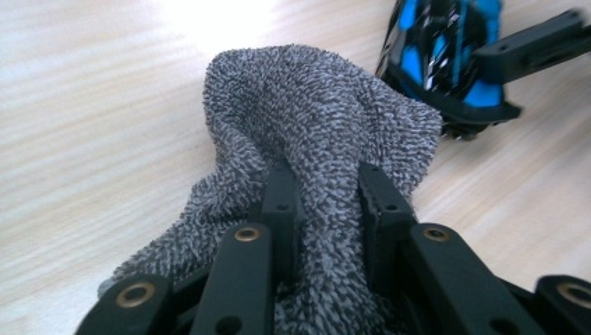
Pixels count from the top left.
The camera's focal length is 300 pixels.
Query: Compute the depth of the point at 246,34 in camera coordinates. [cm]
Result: 19.0
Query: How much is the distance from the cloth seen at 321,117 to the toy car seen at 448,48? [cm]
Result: 11.3
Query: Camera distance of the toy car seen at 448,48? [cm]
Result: 16.2
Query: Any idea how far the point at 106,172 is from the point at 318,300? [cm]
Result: 11.7
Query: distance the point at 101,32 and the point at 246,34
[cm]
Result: 8.4
